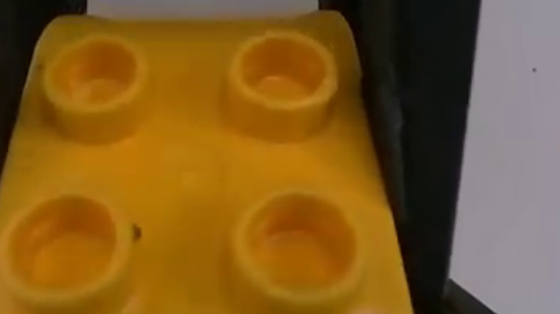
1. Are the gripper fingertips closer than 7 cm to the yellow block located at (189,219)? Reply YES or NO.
YES
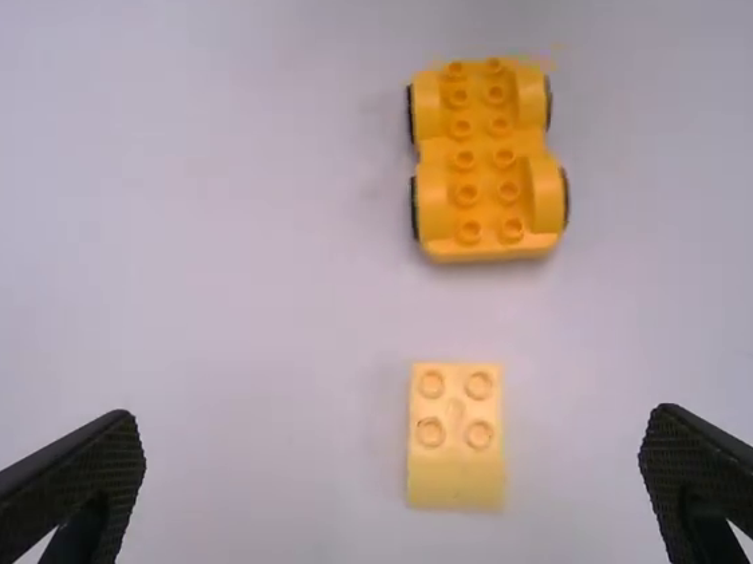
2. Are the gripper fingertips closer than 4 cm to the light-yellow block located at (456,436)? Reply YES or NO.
NO
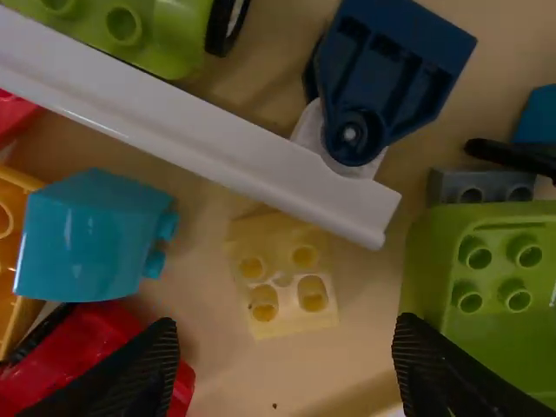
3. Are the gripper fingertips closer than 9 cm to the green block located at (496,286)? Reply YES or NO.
YES
